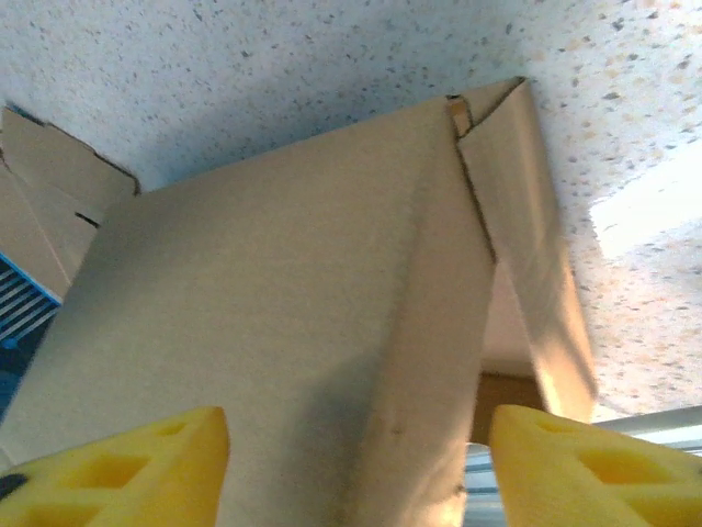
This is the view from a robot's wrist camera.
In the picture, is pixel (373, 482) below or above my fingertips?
below

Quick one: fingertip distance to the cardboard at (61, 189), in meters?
0.412 meters

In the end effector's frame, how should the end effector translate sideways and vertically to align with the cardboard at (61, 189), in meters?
left 0.269 meters and down 0.035 meters

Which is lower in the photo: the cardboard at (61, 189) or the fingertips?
the fingertips

